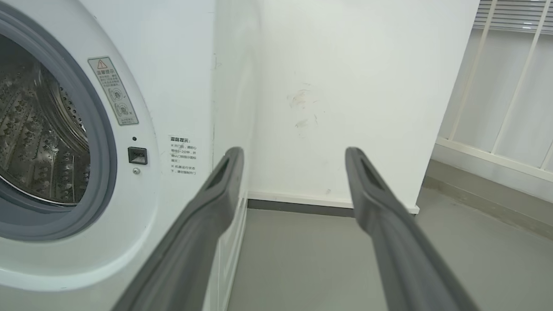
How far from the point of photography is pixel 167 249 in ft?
0.223

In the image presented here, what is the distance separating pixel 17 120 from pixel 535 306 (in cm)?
155.3

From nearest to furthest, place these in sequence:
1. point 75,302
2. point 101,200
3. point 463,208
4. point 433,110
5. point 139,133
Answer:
point 139,133 < point 101,200 < point 75,302 < point 433,110 < point 463,208

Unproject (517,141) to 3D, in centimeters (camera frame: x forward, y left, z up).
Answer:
(129.9, -130.7, 7.5)

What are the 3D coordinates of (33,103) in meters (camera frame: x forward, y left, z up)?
(0.669, 0.628, 0.135)

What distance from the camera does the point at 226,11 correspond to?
0.955 ft

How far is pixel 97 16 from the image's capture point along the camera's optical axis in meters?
0.259

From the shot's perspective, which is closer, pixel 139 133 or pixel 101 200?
pixel 139 133

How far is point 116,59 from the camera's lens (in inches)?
11.49

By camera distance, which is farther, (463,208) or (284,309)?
(463,208)

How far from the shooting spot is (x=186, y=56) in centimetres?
27.1

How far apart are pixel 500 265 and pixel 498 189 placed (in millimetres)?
672

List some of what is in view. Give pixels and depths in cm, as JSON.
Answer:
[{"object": "white wall", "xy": [355, 59], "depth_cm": 85.0}]

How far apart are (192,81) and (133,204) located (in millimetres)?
204

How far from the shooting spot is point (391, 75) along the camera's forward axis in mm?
866

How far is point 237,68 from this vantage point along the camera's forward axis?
406 mm

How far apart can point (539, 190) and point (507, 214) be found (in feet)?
1.089

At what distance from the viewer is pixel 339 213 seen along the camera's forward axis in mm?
1078
